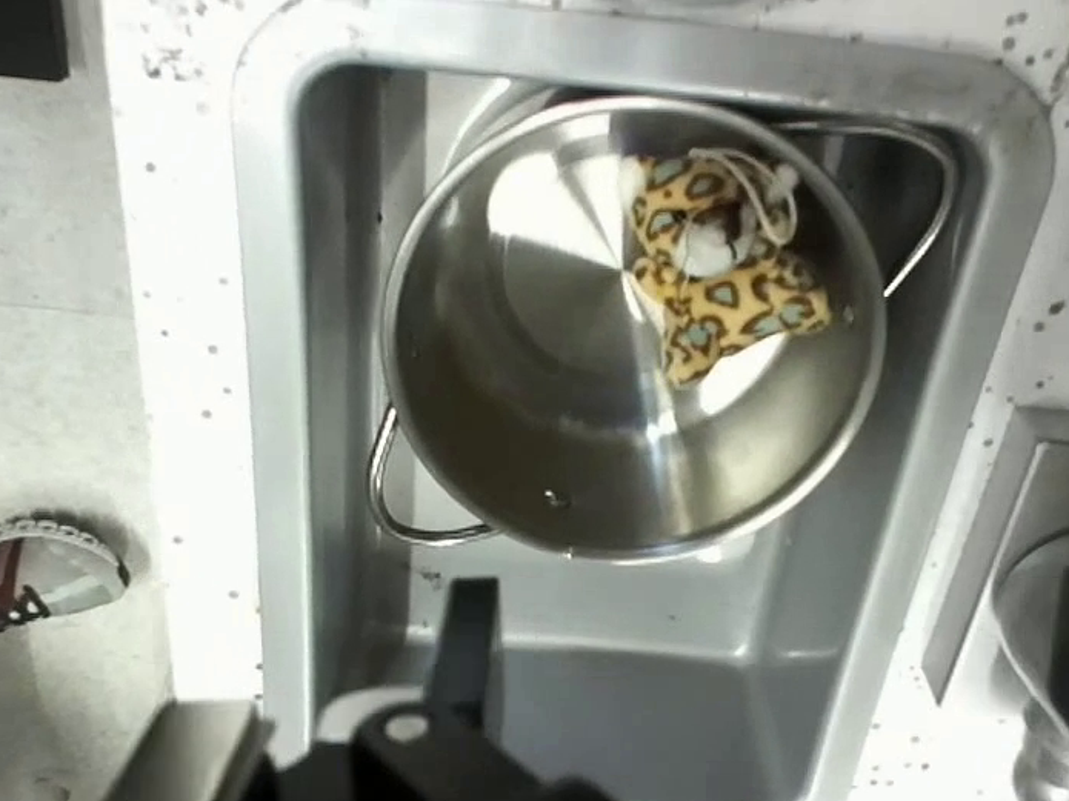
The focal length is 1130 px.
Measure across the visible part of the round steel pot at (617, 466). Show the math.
True size: about 12.1 cm
Opposite edges: (384, 308), (883, 349)
Apparent size = sqrt((883 - 384)^2 + (349 - 308)^2) = 501 px
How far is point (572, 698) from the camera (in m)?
0.373
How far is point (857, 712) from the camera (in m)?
0.336
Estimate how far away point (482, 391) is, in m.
0.298
